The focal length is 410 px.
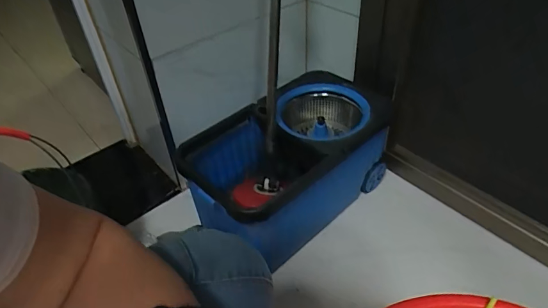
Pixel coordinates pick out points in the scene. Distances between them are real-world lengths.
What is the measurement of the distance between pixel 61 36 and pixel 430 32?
0.996m

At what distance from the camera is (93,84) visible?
1169 mm

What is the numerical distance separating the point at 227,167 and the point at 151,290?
54.2 centimetres

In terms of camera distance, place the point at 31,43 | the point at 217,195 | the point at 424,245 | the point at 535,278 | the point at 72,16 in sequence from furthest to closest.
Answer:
1. the point at 31,43
2. the point at 72,16
3. the point at 424,245
4. the point at 535,278
5. the point at 217,195

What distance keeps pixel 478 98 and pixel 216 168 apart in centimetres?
60.0

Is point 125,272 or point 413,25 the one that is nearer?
point 125,272

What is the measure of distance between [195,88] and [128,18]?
0.186 metres

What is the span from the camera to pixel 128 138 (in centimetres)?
104.0

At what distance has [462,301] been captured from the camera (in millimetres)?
361

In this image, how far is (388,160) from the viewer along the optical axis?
1.050 m

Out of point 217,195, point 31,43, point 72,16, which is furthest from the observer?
point 31,43

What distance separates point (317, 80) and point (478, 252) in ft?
1.686

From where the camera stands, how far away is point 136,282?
293 millimetres

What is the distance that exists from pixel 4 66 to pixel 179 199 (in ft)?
2.358

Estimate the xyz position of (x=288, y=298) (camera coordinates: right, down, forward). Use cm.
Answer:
(2.9, 29.5, 83.3)

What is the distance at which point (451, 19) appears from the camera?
0.791m

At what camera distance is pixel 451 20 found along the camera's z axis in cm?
79.1

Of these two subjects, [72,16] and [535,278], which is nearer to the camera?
[535,278]

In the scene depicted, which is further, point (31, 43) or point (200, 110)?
point (31, 43)

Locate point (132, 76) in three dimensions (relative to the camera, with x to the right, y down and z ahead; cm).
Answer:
(-28.7, -15.8, 82.5)

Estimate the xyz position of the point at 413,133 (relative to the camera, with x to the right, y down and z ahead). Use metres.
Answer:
(0.328, -0.047, 0.955)

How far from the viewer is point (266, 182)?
870 mm

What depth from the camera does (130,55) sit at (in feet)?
2.491
